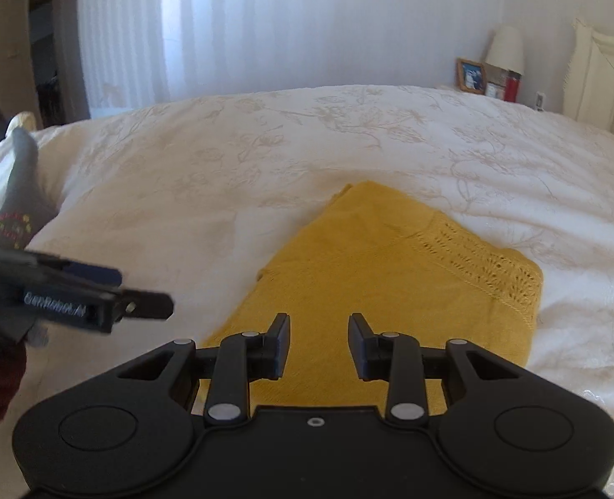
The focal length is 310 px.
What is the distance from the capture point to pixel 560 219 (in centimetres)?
29.7

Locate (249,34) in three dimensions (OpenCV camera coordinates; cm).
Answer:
(-24.2, -87.0, 102.8)

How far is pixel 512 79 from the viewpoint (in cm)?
91.2

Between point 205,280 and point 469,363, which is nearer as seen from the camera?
point 469,363

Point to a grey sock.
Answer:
[18,201]

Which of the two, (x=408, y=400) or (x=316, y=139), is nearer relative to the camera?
(x=408, y=400)

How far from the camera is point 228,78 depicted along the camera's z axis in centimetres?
112.9

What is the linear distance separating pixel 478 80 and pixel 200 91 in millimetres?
1308

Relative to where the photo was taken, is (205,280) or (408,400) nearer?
(408,400)

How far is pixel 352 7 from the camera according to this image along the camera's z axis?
1.020 meters

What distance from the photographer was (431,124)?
0.488m

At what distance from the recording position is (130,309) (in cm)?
15.7

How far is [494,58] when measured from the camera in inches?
41.91

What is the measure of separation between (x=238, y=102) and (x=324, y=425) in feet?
1.958

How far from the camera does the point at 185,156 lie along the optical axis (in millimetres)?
418

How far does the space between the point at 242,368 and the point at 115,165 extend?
0.466 metres

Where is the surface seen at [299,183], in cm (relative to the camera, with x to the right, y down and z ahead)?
(-0.8, -7.5, 35.2)

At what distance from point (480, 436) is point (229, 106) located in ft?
1.964
